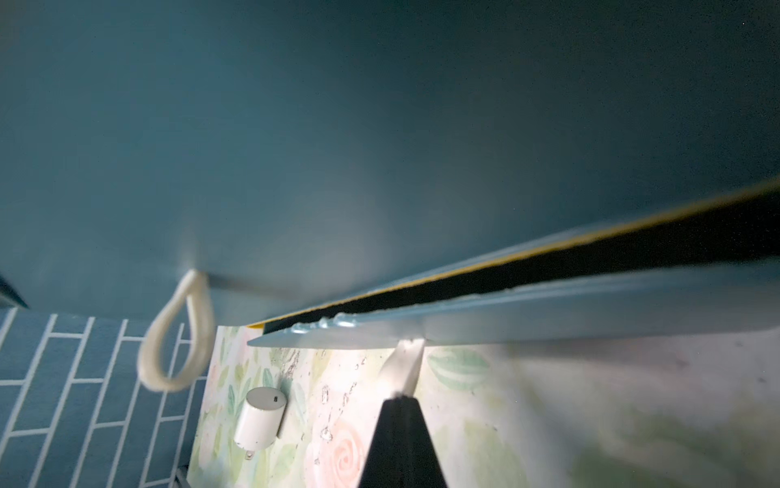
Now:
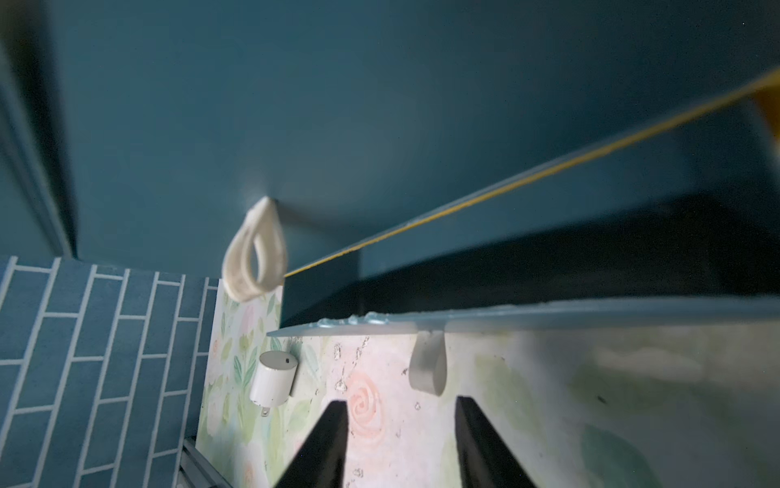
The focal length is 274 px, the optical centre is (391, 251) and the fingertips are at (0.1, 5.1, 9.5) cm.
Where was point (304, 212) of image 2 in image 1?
[241, 281]
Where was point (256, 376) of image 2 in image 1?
[242, 416]
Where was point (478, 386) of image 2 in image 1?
[468, 457]
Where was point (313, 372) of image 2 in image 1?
[300, 414]
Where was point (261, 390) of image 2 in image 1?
[245, 432]
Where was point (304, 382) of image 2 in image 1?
[291, 424]
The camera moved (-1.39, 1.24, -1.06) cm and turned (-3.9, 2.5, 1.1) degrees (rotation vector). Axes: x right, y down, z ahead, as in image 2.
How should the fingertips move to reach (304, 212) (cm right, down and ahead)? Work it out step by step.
Match in image 1: (241, 281)
Lens distortion: small
Corrected for the turn = (241, 281) rotated by (3.9, -2.5, -1.1) degrees = (226, 266)
Parallax in x = 226 − 304 = -78 px
Pixels from centre = 226 − 391 = -165 px
Depth = (focal length × move right − pixels from centre × move ahead) / parallax = (274 × (-1.39) − (-165) × (-1.06)) / (-78) = (-380.86 − 174.9) / (-78) = -555.76 / (-78) = 7.1 cm
Right of the camera = (x − centre x) × depth / focal length = (304 − 391) × 7.1 / 274 = -2.3 cm
Down from the camera = (y − centre y) × depth / focal length = (212 − 251) × 7.1 / 274 = -1.0 cm
Offset = (right, down, depth) − fingertips = (-2.3, -1.0, 7.1) − (0.1, 5.1, 9.5) = (-2.4, -6.1, -2.4) cm
If I closed now, would that point be between the fingertips? no
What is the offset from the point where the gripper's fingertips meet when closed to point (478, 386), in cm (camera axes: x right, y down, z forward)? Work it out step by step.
Match in image 1: (468, 457)
Lens distortion: small
Corrected for the turn = (468, 457) rotated by (3.9, -2.5, -1.1) degrees = (456, 426)
Parallax in y = 426 − 386 = 40 px
Pixels from centre = 426 − 251 = 175 px
Depth = (focal length × move down − pixels from centre × move ahead) / parallax = (274 × 1.24 − 175 × (-1.06)) / 40 = (339.76 − (-185.5)) / 40 = 525.26 / 40 = 13.1 cm
Right of the camera ≈ 4.2 cm
Down from the camera ≈ 6.0 cm
Offset = (right, down, depth) − fingertips = (4.2, 6.0, 13.1) − (0.1, 5.1, 9.5) = (4.1, 0.9, 3.6) cm
If I closed now, would that point be between the fingertips? no
